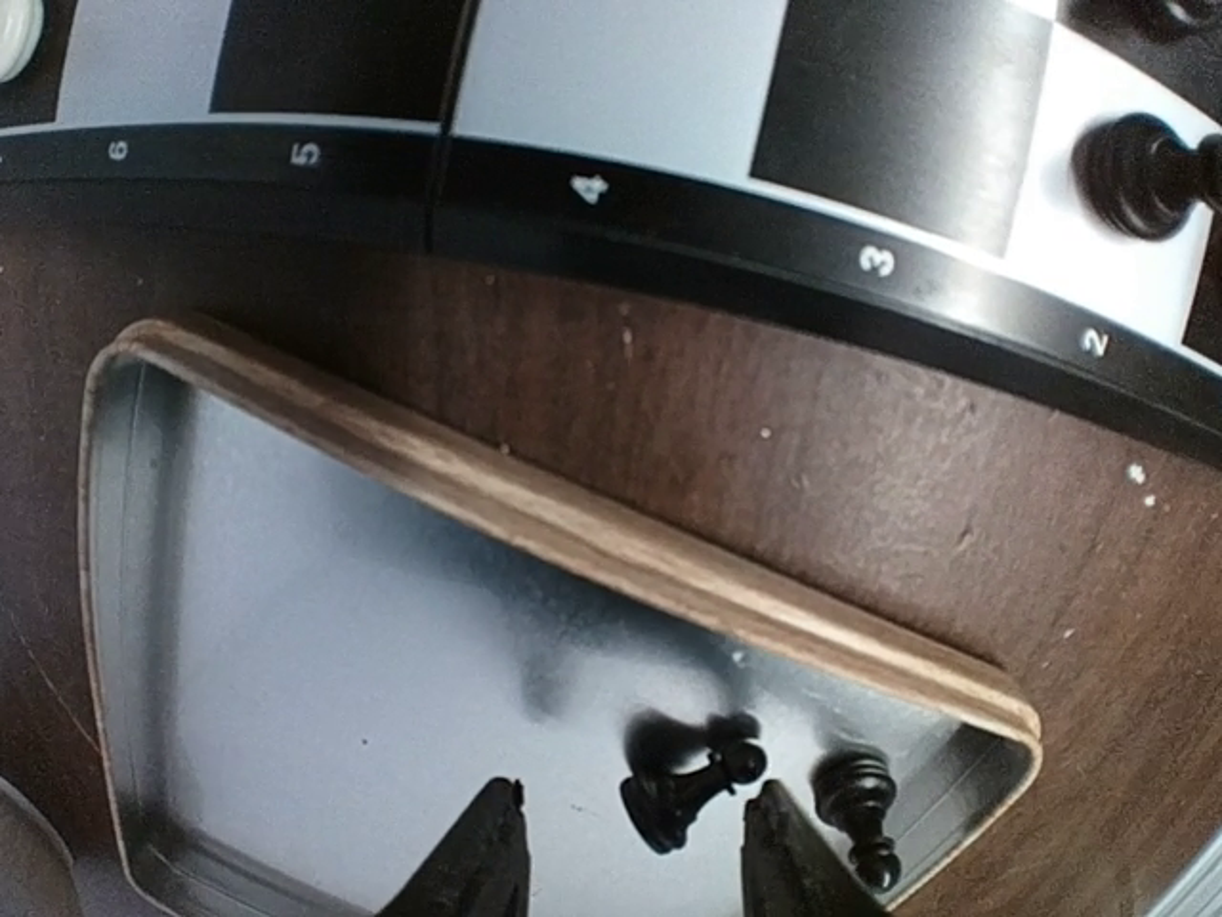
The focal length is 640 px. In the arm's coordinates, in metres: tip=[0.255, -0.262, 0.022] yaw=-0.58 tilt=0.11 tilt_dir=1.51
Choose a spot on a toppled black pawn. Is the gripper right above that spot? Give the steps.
Toppled black pawn: at (678, 793)
Going straight down, the gripper lands at: (636, 790)
Offset right in the picture ≈ 0.007 m
Offset up in the picture ≈ -0.001 m
Picture right, in the arm's axes = (cos(yaw), sin(yaw)) = (cos(-0.58), sin(-0.58)) = (0.836, -0.548)
Picture up, in the arm's axes = (-sin(yaw), cos(yaw)) = (0.548, 0.836)
Move = offset right * picture right + offset up * picture up = 0.007 * (0.836, -0.548) + (-0.001) * (0.548, 0.836) = (0.005, -0.005) m
Target = tip + move = (0.255, -0.262) + (0.005, -0.005) = (0.260, -0.267) m
Distance to move = sqrt(0.005^2 + (-0.005)^2) = 0.007 m
Lined up (within 0.02 m)? 0.007 < 0.02, so yes
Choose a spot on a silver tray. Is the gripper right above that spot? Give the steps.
Silver tray: at (287, 631)
Going straight down, the gripper lands at: (636, 790)
Offset right in the picture ≈ -0.063 m
Offset up in the picture ≈ 0.021 m
Picture right, in the arm's axes = (cos(yaw), sin(yaw)) = (cos(-0.58), sin(-0.58)) = (0.836, -0.548)
Picture up, in the arm's axes = (-sin(yaw), cos(yaw)) = (0.548, 0.836)
Move = offset right * picture right + offset up * picture up = -0.063 * (0.836, -0.548) + 0.021 * (0.548, 0.836) = (-0.041, 0.052) m
Target = tip + move = (0.255, -0.262) + (-0.041, 0.052) = (0.214, -0.210) m
Distance to move = sqrt((-0.041)^2 + 0.052^2) = 0.066 m
Lined up (within 0.02 m)? 0.066 >= 0.02, so no
